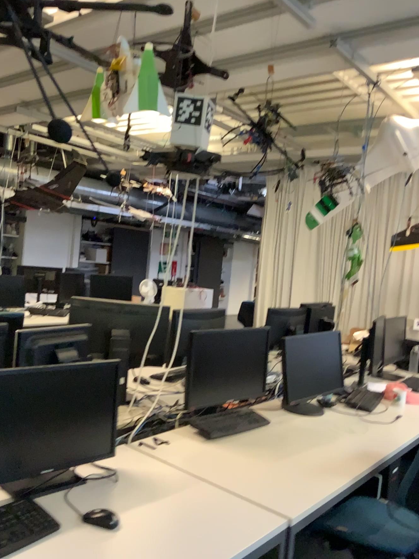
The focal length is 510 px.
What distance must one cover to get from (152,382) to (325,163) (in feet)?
5.39

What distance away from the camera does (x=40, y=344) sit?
226cm

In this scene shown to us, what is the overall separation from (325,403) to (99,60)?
224 cm

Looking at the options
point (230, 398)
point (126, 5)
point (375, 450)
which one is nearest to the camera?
point (126, 5)

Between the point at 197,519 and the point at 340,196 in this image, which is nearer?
the point at 197,519

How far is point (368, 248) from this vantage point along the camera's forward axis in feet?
15.4

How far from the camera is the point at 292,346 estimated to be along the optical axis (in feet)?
9.22

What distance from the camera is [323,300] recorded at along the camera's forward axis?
4.42m

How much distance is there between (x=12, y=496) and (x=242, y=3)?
2.42 meters

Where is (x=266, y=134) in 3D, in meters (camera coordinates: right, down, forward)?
(0.27, -0.68, 2.38)

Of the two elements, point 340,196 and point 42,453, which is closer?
point 42,453

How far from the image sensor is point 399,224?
4.20m

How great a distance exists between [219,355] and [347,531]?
93cm

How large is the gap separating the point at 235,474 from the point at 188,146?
49.2 inches

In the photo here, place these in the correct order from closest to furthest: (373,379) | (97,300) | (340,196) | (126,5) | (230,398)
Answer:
1. (126,5)
2. (230,398)
3. (97,300)
4. (373,379)
5. (340,196)

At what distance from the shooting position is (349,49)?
292 centimetres

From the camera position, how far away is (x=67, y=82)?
13.8 ft

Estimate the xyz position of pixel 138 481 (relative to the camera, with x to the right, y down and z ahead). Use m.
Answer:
(-0.25, 0.71, 1.79)

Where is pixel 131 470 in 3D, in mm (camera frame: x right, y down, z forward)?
(-290, 704, 1883)

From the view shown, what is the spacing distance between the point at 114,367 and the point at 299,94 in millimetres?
3408

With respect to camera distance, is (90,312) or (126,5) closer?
(126,5)

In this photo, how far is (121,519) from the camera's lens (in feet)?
5.01

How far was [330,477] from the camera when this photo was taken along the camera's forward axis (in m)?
2.02
